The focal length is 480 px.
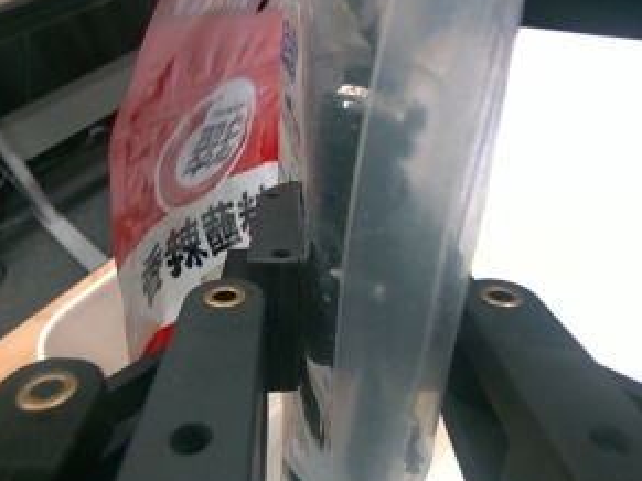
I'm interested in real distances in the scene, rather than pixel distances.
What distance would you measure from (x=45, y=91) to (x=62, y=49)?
0.586ft

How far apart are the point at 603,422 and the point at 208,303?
0.178ft

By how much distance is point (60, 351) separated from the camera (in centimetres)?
23.2

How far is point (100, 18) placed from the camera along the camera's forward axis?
1793 millimetres

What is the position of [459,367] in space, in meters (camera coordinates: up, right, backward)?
(-0.021, 0.023, -0.078)

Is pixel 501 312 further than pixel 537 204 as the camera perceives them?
No

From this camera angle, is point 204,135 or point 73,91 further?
point 73,91

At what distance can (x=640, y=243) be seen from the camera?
335 mm

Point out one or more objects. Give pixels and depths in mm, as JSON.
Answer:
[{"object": "red packet", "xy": [193, 168], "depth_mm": 221}]

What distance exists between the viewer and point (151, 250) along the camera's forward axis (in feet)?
0.688

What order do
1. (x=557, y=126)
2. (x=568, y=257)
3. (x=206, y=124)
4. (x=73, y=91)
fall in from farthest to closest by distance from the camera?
(x=73, y=91), (x=557, y=126), (x=568, y=257), (x=206, y=124)

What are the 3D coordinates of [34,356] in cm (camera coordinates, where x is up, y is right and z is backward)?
(-9.2, -22.7, -36.9)

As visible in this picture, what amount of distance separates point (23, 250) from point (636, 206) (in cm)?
170.7

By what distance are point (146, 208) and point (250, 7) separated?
0.304 feet

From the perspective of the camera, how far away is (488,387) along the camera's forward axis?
0.067 m

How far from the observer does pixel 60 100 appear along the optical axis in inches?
58.41

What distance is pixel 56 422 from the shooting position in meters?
0.054

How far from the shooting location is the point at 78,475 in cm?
5.3
